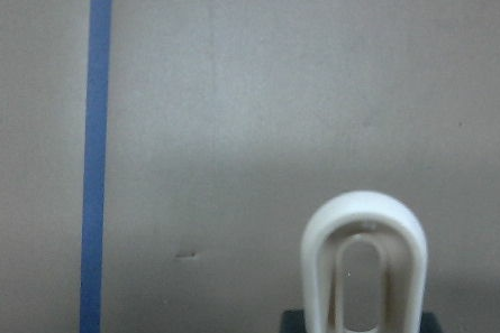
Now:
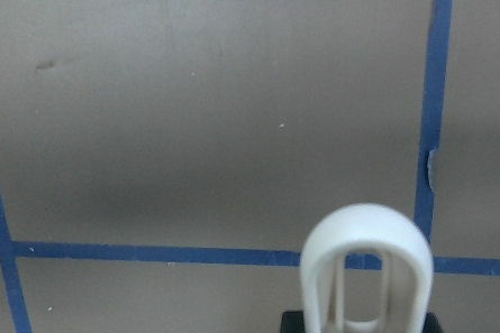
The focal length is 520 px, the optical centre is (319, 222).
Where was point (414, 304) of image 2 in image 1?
moved
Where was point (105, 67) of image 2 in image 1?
[253, 261]
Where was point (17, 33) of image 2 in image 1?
[163, 218]
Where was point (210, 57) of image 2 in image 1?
[371, 259]
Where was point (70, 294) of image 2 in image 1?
out of view
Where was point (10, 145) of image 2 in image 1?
out of view
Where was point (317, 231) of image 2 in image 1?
moved
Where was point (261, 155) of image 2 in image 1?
out of view
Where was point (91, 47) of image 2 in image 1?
[242, 239]
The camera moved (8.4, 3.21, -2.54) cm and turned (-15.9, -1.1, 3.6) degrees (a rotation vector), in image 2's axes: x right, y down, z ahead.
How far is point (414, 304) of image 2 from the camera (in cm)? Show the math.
Same point in image 1: it moved, so can't triangulate
Depth ≈ 13.2 cm
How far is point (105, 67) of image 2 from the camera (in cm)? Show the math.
Same point in image 1: (253, 261)
Lens distortion: small
With the camera's turn undone = (253, 261) rotated by (15.9, 1.1, -3.6) degrees = (260, 119)
Disparity in x = 260 - 105 = 155 px
Pixels from centre = 260 - 319 = -59 px
Depth = (focal length × move right - pixels from centre × move ahead) / disparity = (520 × 8.4 - (-59) × (-2.54)) / 155 = (4368 - 149.86) / 155 = 4218.14 / 155 = 27.2 cm
